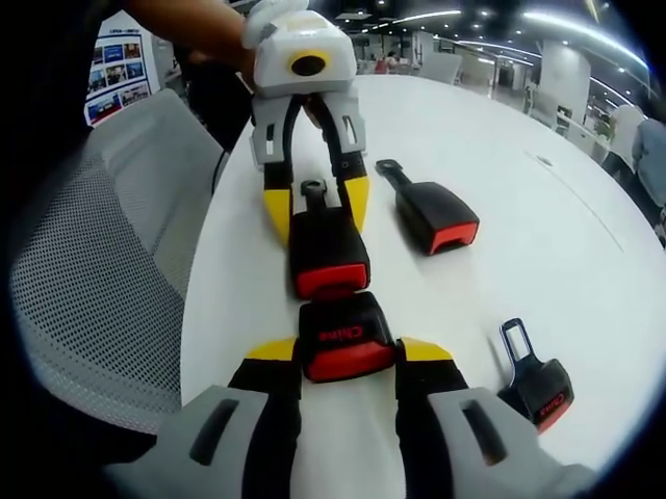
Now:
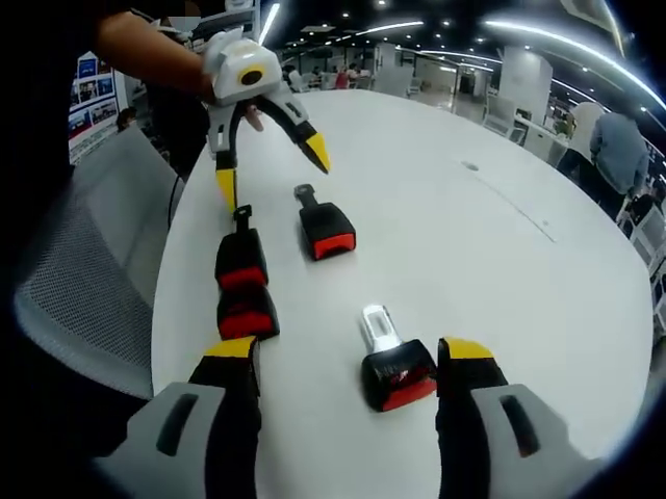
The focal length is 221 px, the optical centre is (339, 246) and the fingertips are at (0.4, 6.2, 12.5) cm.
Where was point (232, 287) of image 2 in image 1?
[319, 293]
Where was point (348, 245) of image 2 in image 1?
[467, 238]
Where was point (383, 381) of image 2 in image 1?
[532, 411]
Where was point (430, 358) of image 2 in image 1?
[569, 381]
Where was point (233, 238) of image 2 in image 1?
[309, 219]
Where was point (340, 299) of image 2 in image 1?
[466, 308]
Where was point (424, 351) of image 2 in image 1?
[564, 374]
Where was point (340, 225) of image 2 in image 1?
[461, 211]
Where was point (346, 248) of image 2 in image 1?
[462, 242]
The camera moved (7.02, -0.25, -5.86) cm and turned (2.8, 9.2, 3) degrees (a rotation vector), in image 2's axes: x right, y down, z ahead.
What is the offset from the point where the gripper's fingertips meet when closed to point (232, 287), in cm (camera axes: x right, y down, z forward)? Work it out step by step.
In image 1: (319, 293)
Lens distortion: too large to triangulate
Depth by eye ~ 18.9 cm
Right of the camera ~ -10.1 cm
Down from the camera ~ 3.9 cm
From the fingertips = (right, down, depth) - fingertips = (-10.1, 3.9, 18.9) - (0.4, 6.2, 12.5) = (-10.5, -2.3, 6.4) cm
Between the fingers? no
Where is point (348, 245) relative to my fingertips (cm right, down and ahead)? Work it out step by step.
In image 1: (467, 238)
Lens distortion: too large to triangulate
Depth by eye ~ 24.0 cm
Right of the camera = (x - centre x) * depth / focal length = (348 - 339) * 24.0 / 221 = 1.0 cm
Down from the camera = (y - centre y) * depth / focal length = (245 - 246) * 24.0 / 221 = -0.1 cm
From the fingertips = (right, down, depth) - fingertips = (1.0, -0.1, 24.0) - (0.4, 6.2, 12.5) = (0.6, -6.3, 11.5) cm
Between the fingers? no
